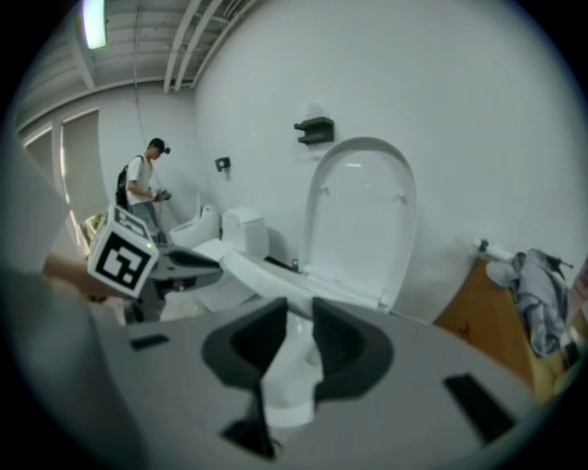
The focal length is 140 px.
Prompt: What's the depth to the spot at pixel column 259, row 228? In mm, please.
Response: 920 mm.

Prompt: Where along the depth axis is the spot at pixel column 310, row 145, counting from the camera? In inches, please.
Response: 26.2 in.

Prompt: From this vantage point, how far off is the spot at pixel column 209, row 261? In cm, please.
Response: 22.6 cm.

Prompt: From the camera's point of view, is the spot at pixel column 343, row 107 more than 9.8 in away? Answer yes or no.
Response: Yes.

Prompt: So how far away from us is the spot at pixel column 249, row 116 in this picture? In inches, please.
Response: 33.9 in.

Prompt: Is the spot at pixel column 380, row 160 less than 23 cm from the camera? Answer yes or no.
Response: No.

